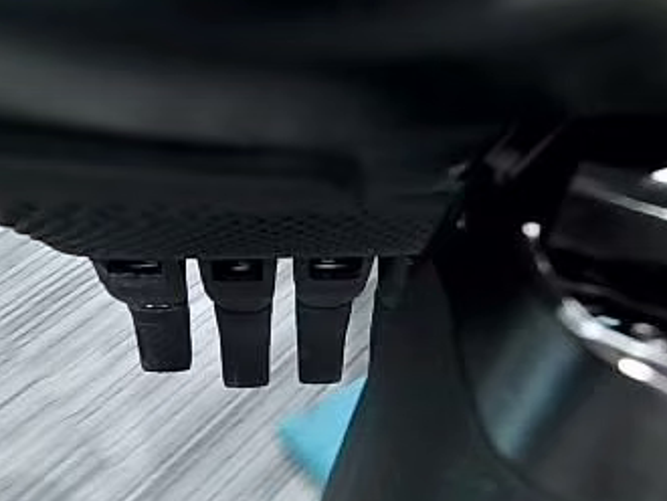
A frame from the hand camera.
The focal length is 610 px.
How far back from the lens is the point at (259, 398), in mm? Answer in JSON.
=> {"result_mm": 626}
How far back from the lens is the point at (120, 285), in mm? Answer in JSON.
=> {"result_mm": 127}
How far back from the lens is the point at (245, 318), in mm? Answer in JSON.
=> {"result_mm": 156}
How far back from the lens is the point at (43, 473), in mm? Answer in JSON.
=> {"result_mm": 547}
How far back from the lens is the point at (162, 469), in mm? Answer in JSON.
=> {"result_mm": 576}
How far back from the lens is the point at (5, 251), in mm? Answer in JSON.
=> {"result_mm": 619}
